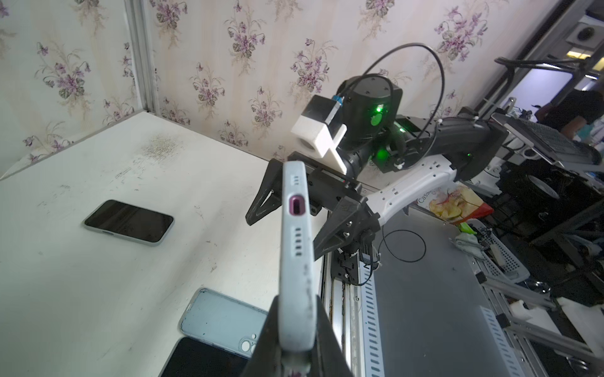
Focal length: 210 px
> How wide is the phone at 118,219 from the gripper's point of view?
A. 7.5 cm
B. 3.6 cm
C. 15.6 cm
A
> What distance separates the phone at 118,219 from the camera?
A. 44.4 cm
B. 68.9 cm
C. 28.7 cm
A
